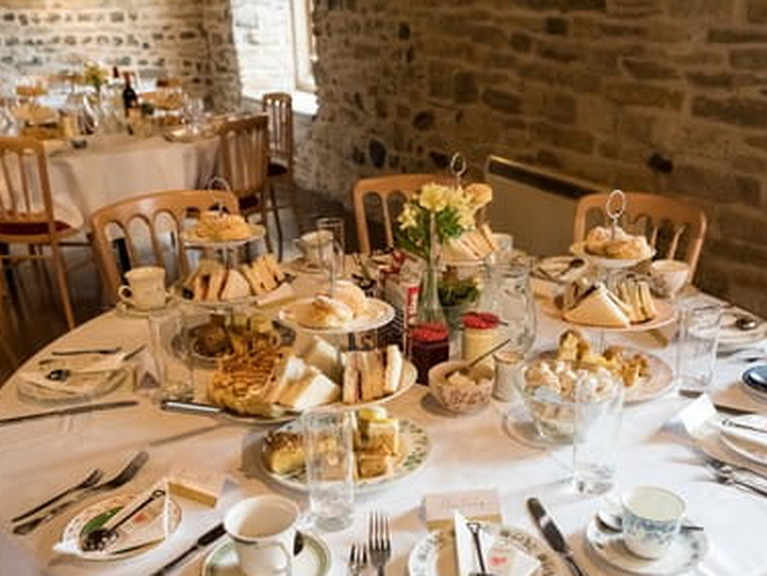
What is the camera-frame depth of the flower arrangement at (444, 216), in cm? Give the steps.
Edges: (396, 237), (491, 237)
Actual size across the line of sight ≈ 18.7 cm
Apparent size = 491 − 396 = 95 px
Focal length ≈ 760 px
Distance from the camera = focal length × actual size ÷ apparent size = 760 × 18.7 ÷ 95 = 149.6 cm
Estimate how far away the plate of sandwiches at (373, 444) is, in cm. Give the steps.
Edges: (261, 469), (428, 435)
Actual size across the line of sight ≈ 26.3 cm
Apparent size = √((428 − 261)² + (469 − 435)²) = 170 px
Distance from the camera = focal length × actual size ÷ apparent size = 760 × 26.3 ÷ 170 = 117.6 cm
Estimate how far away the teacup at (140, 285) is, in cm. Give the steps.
Edges: (118, 290), (168, 290)
Actual size across the line of sight ≈ 10.4 cm
Apparent size = 168 − 118 = 50 px
Distance from the camera = focal length × actual size ÷ apparent size = 760 × 10.4 ÷ 50 = 158.1 cm
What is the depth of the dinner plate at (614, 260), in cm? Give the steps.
Edges: (570, 250), (653, 254)
Actual size across the line of sight ≈ 18.2 cm
Apparent size = √((653 − 570)² + (254 − 250)²) = 83 px
Distance from the camera = focal length × actual size ÷ apparent size = 760 × 18.2 ÷ 83 = 166.7 cm
